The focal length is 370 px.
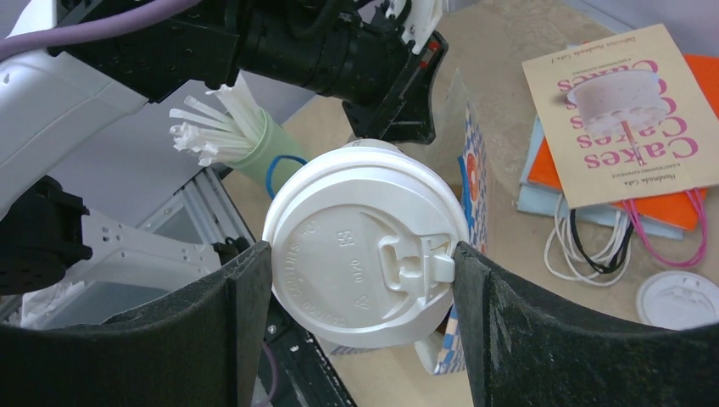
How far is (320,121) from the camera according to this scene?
0.733m

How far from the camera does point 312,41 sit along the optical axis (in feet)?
0.795

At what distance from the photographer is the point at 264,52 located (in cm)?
23.3

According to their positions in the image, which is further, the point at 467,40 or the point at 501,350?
the point at 467,40

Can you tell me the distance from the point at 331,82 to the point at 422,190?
0.161 metres

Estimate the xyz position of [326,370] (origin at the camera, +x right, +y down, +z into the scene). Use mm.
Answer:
(-63, 251, 572)

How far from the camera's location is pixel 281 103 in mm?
770

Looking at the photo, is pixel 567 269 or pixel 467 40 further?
pixel 467 40

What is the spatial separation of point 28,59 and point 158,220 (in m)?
0.647

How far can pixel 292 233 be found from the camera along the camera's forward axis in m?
0.142

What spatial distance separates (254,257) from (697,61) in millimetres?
697

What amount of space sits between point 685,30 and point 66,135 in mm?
770

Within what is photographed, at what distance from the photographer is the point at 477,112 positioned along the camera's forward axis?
24.89 inches

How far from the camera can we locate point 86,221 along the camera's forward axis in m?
0.356

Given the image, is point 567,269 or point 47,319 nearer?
point 567,269

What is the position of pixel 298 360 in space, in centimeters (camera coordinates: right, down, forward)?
(-11.0, 24.3, 58.9)

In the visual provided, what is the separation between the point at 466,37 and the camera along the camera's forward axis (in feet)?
2.256

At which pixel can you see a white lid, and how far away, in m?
(365,246), 0.142 m
